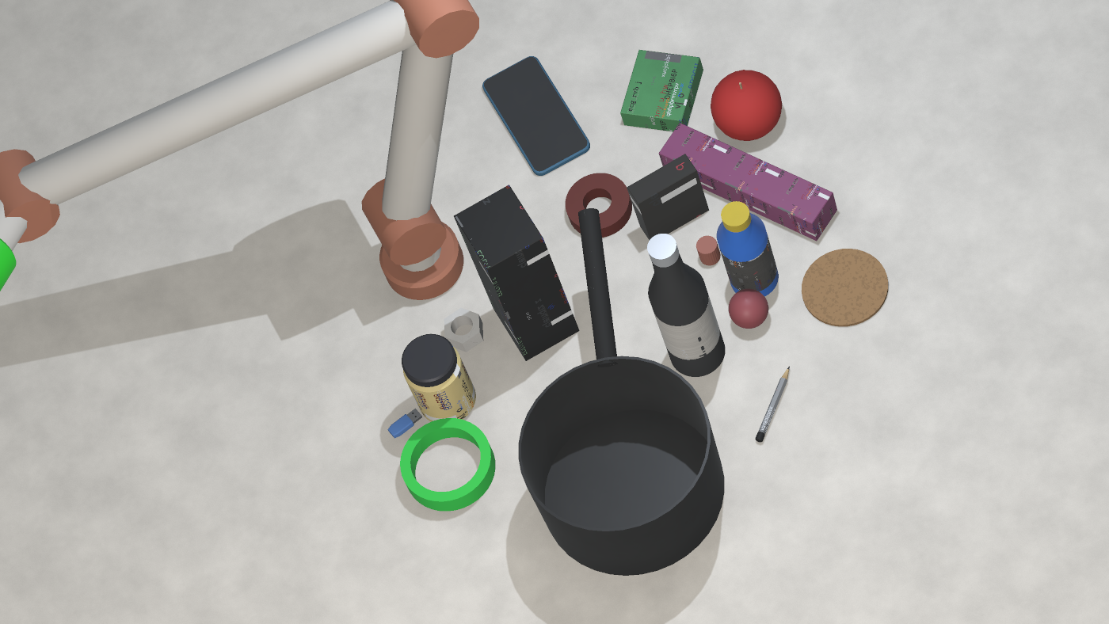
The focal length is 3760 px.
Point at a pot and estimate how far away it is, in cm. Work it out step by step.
Position in the image: (620, 450)
Edge pixels: (519, 443), (666, 366)
Size in pixels = √((666 - 519)² + (443 - 366)²) = 166 px
Physical size ≈ 17.2 cm
Depth = focal length · physical size / size in pixels = 3760 · 17.2 / 166 = 389.6 cm
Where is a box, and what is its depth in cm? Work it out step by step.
Position in the image: (668, 197)
Edge pixels: (637, 216), (699, 180)
Size in pixels = √((699 - 637)² + (216 - 180)²) = 72 px
Physical size ≈ 7.8 cm
Depth = focal length · physical size / size in pixels = 3760 · 7.8 / 72 = 407.3 cm
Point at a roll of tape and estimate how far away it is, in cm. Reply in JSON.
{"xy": [597, 189], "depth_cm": 411.4}
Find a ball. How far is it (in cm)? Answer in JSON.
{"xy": [748, 308], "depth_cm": 398.0}
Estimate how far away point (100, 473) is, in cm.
408.2
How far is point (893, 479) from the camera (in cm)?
389.7
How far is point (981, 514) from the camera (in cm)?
385.9
